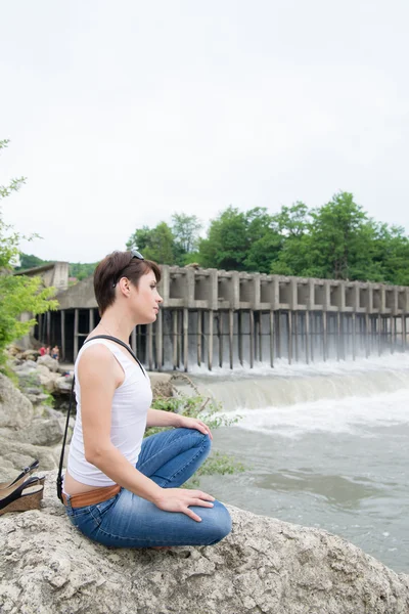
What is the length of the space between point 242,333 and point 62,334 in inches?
349

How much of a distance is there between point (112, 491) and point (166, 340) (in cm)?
2441

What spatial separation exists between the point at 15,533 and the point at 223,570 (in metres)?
0.90

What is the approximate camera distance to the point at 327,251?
4241 cm

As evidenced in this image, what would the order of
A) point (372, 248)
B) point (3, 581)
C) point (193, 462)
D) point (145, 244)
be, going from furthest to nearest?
point (145, 244), point (372, 248), point (193, 462), point (3, 581)

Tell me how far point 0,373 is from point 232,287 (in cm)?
1575

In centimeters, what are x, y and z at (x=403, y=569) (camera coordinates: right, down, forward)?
(204, 268, 575)

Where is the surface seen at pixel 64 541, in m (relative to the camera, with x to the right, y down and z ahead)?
(-0.55, 0.93, 2.21)

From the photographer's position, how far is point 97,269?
237 centimetres

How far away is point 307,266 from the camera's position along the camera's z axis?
142 ft

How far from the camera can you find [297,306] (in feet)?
91.1

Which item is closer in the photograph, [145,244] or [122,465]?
[122,465]

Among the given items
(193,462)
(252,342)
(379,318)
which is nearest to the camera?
(193,462)

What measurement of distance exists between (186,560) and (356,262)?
42651mm

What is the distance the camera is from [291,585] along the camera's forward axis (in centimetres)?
257

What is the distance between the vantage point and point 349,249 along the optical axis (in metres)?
42.1

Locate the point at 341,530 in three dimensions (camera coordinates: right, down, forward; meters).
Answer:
(1.69, 2.76, 6.95)

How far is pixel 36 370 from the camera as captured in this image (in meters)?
15.6

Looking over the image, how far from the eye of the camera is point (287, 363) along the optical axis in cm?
2853

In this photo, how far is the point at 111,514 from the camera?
2.20 meters

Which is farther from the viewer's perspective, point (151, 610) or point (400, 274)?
point (400, 274)

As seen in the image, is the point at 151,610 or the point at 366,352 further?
the point at 366,352

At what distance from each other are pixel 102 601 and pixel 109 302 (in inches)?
45.3
